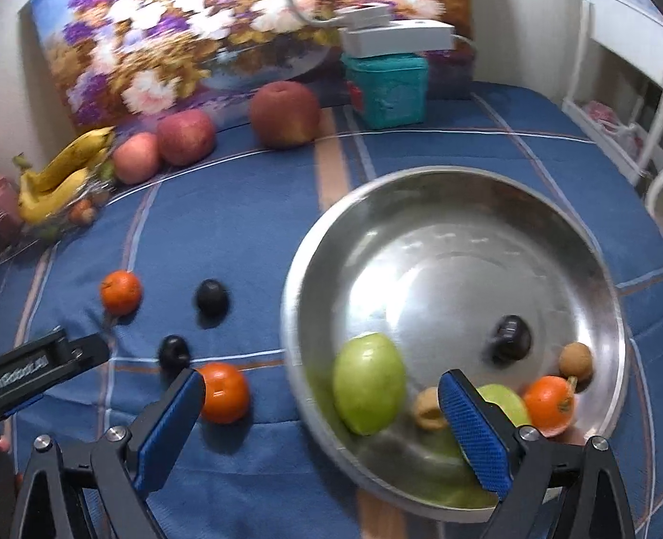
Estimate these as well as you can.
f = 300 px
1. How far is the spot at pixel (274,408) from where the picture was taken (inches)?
The spot at pixel (274,408) is at a depth of 6.3 inches.
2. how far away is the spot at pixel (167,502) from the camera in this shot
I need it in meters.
In this image, the depth of the spot at pixel (167,502) is roughly 0.126 meters.
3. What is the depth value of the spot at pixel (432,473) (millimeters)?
The camera sees the spot at pixel (432,473) at a depth of 123 millimeters.
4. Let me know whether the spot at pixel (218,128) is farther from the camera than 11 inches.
yes
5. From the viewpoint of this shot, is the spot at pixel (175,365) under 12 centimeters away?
no
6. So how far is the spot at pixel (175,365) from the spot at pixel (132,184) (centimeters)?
The spot at pixel (132,184) lies at a distance from the spot at pixel (175,365) of about 28.7 centimeters.
